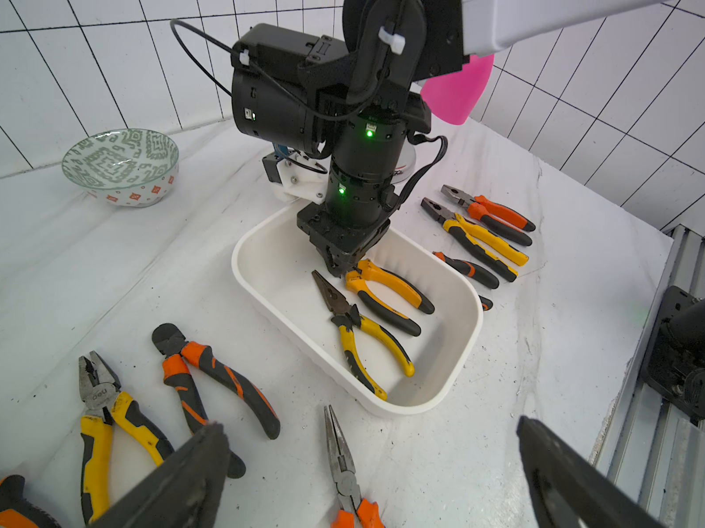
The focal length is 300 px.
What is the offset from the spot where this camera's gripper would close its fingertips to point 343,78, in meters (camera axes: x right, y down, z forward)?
(-0.009, -0.158, 0.089)

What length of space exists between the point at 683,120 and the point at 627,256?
9.54 inches

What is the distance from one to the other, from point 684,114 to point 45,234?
3.087ft

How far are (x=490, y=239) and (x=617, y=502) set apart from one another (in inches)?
15.83

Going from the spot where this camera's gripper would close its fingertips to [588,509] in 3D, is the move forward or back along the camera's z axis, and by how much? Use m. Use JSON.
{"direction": "back", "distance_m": 0.034}

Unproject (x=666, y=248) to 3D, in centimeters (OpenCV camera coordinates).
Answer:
(55.7, -2.6, 50.2)

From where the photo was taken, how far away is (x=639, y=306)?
0.41 m

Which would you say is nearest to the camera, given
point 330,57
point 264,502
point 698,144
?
point 330,57

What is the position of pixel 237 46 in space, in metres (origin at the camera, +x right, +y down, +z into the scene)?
(-0.072, -0.129, 0.191)

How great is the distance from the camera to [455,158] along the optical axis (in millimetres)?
568

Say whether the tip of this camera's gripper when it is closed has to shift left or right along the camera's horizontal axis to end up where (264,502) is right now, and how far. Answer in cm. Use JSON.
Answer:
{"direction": "left", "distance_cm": 7.4}

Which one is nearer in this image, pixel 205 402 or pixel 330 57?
pixel 330 57

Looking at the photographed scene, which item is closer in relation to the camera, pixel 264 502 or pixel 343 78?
pixel 343 78

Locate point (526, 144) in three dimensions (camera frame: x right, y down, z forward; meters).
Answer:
(0.404, -0.258, 0.669)

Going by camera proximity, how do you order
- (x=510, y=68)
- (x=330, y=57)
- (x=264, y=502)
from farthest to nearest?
(x=510, y=68), (x=264, y=502), (x=330, y=57)

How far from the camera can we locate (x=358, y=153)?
0.22 metres

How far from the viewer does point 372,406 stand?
9.70 inches

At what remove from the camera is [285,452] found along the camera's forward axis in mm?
257

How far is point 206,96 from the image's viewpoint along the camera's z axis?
53.3 cm

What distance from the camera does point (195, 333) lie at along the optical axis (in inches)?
12.07

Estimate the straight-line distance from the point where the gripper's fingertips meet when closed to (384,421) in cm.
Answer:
20.7

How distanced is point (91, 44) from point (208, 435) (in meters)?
0.54

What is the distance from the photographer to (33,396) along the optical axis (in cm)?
25.9

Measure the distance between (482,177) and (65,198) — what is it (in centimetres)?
62.7

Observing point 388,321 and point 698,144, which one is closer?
point 388,321

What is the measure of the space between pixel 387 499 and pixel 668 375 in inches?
14.57

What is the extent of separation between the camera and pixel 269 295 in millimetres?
339
